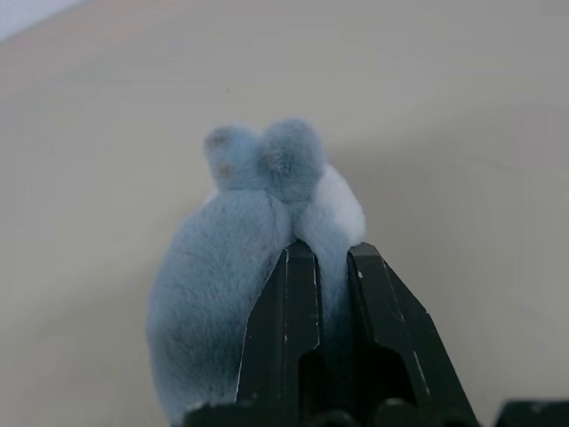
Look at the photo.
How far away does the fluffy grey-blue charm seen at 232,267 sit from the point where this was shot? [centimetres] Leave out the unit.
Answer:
8.3
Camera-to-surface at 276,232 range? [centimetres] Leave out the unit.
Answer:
8.9
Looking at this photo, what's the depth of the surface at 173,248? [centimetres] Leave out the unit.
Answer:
8.8
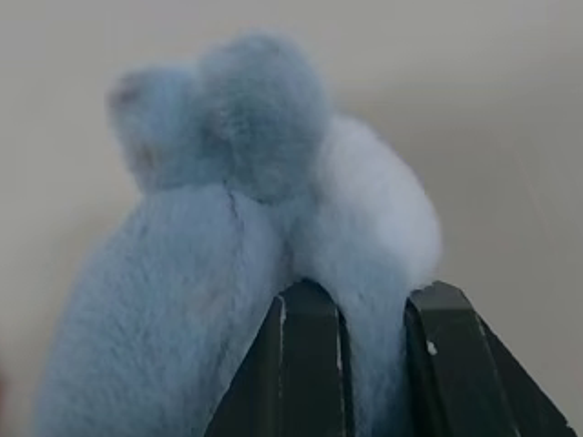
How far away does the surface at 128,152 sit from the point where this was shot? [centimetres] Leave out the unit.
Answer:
10.1
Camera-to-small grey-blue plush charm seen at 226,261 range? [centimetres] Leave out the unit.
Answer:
9.0
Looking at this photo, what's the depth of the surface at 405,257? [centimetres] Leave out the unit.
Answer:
8.9
